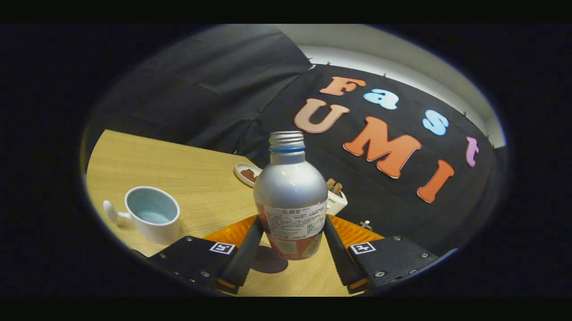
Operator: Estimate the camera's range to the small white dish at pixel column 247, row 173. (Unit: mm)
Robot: Approximately 623 mm
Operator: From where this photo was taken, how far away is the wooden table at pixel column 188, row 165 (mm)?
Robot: Approximately 399 mm
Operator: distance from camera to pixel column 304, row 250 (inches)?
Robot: Approximately 4.7 in
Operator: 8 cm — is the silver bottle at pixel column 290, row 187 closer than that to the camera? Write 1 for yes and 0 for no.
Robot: 0
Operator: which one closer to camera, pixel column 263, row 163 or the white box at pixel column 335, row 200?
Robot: The white box at pixel column 335, row 200
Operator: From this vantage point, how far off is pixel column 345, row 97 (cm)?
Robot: Approximately 74.4 cm
